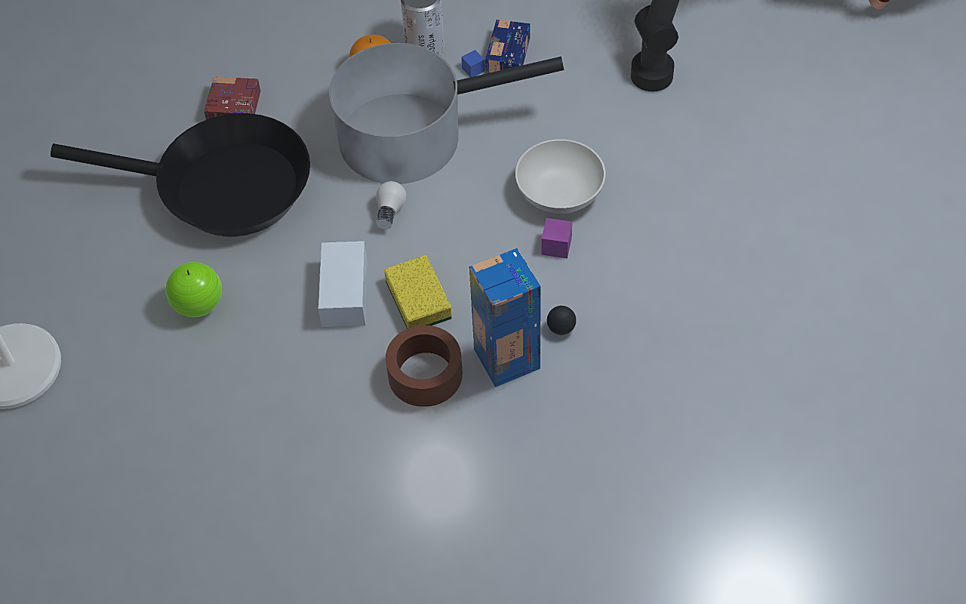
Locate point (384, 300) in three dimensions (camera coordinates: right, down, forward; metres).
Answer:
(-0.147, -0.003, 2.168)

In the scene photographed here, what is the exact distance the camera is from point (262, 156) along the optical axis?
2334mm

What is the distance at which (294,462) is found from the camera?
2013mm

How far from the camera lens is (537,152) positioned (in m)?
2.282

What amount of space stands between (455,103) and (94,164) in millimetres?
572

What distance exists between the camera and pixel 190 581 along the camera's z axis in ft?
6.277

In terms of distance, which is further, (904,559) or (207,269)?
(207,269)

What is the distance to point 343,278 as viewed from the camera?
2.133m

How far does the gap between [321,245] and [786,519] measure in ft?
2.561

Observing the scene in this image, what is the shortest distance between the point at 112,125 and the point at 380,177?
467 millimetres

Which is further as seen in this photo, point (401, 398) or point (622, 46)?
point (622, 46)

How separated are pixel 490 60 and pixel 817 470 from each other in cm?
87.6

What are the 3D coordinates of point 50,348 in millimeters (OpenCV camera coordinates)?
(-627, 67, 2113)

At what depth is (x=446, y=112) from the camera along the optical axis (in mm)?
2228

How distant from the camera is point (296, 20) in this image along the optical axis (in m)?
2.519

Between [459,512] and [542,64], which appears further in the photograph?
[542,64]

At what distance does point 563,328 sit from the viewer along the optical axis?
6.869ft
